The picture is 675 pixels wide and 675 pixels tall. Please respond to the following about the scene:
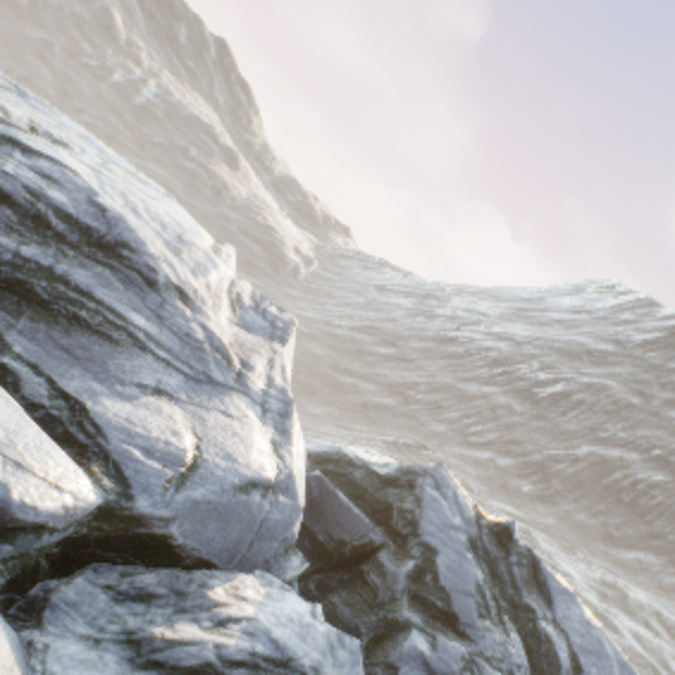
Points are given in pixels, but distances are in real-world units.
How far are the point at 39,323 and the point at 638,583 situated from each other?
7046 cm

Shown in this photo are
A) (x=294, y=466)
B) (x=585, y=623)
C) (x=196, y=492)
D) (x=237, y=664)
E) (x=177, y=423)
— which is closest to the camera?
(x=237, y=664)

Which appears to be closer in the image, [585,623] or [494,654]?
[494,654]

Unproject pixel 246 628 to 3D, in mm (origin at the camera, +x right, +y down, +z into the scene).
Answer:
(-1566, 5303, 13787)

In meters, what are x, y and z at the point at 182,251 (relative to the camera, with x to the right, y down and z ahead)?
(-3.75, -2.08, 19.75)

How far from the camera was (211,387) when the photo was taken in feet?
56.7

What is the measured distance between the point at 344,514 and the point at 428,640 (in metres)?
4.28

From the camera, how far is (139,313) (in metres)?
17.0

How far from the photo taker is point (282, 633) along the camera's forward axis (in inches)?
558

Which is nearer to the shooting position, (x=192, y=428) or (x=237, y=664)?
(x=237, y=664)

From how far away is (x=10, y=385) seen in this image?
1381 cm

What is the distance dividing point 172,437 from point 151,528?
207cm

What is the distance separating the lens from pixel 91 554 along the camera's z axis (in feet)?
45.6

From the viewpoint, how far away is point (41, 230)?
1653cm

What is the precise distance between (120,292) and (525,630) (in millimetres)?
13441

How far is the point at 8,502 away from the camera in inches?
430

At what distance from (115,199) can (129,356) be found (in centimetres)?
487

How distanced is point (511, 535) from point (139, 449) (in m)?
12.2

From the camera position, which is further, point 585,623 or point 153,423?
point 585,623

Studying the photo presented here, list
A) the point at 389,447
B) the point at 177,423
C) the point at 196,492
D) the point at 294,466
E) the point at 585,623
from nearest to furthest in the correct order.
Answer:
the point at 196,492, the point at 177,423, the point at 294,466, the point at 585,623, the point at 389,447

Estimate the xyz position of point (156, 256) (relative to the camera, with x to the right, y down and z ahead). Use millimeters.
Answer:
(-4037, -1795, 18162)

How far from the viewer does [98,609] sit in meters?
12.9

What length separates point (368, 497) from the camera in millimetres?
22593
